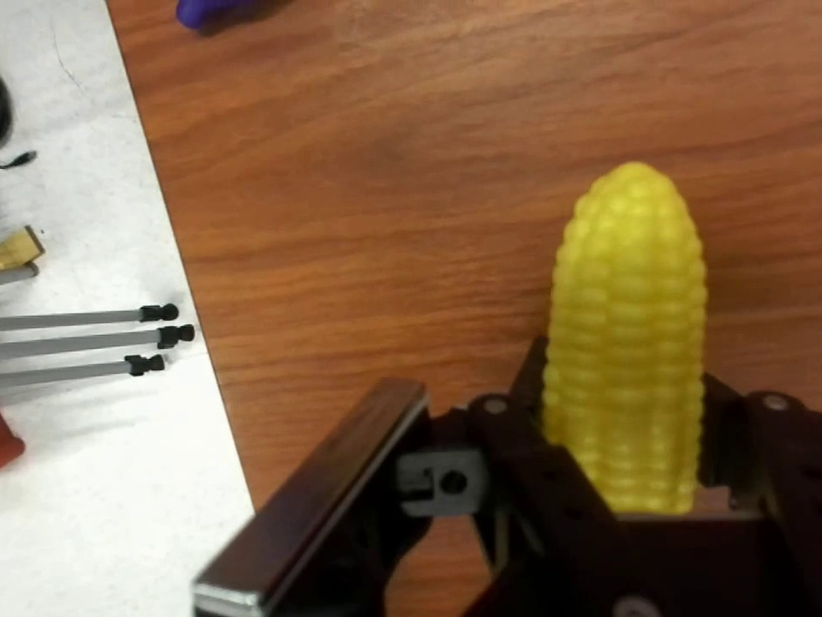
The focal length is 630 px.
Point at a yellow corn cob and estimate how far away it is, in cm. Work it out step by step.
Position in the image: (628, 305)
Edges: (549, 333), (702, 340)
Apparent span = √((702 − 549)² + (340 − 333)²) = 153 px
True span ≈ 3.3 cm
Depth = focal length × true span / apparent span = 630 × 3.3 / 153 = 13.6 cm
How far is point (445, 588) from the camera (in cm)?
20.4
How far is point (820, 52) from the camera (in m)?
0.147
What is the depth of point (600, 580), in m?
0.072
